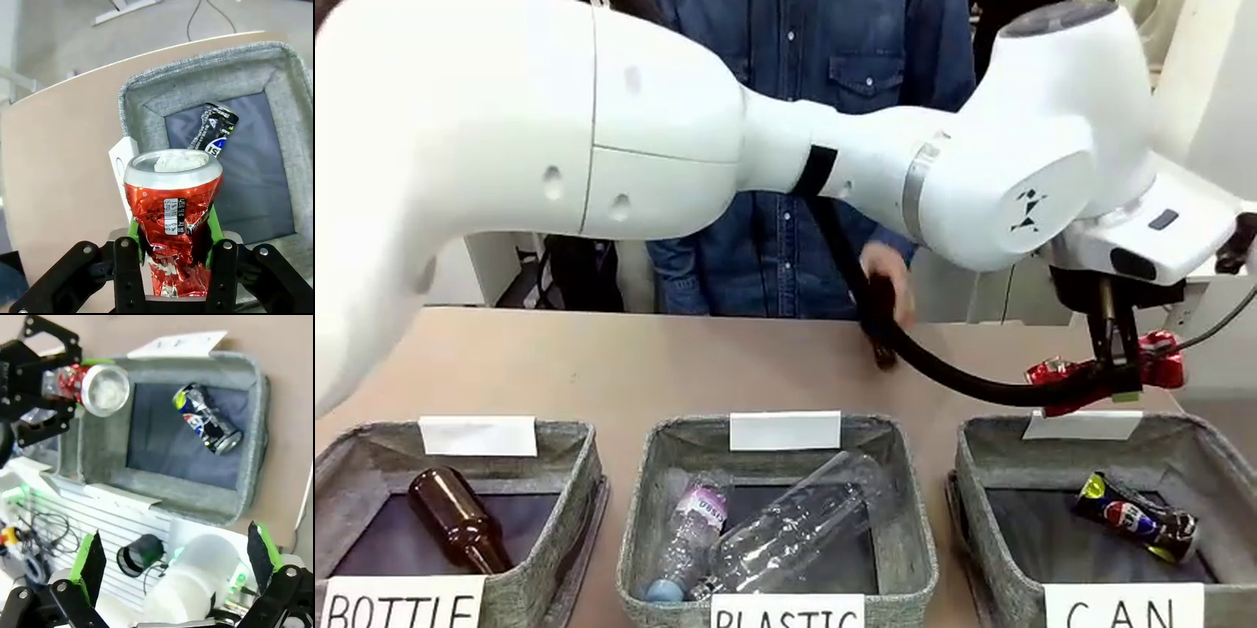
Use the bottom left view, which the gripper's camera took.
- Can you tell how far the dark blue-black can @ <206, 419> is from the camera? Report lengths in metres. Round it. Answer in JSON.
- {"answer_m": 0.39}
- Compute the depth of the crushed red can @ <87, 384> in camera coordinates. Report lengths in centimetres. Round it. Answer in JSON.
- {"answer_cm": 22}
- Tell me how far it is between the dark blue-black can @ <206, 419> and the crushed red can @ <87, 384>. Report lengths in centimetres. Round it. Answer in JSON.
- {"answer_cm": 21}
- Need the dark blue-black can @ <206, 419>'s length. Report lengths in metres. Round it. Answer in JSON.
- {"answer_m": 0.12}
